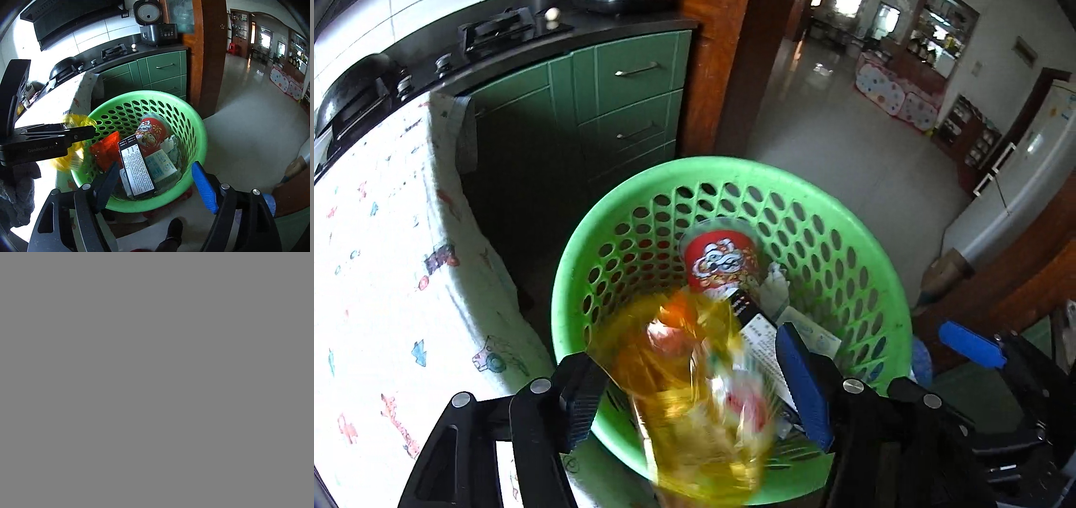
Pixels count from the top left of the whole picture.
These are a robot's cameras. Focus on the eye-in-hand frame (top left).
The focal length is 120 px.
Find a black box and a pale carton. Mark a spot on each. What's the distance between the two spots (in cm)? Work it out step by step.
Black box: pixel (136, 164), depth ≈ 20.8 cm
Pale carton: pixel (163, 166), depth ≈ 22.2 cm
Offset in the image plane ≈ 4.9 cm
Depth offset = 22.2 - 20.8 = 1.4 cm
Straight-line distance = √(offset in the image plane² + depth offset²) = √(4.9² + 1.4²) = 5.1 cm
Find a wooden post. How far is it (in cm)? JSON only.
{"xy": [209, 57], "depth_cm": 68.8}
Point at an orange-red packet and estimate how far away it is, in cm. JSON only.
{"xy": [105, 149], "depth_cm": 24.7}
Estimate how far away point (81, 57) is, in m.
0.832
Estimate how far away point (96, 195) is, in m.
0.065
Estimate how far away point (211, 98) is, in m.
1.024
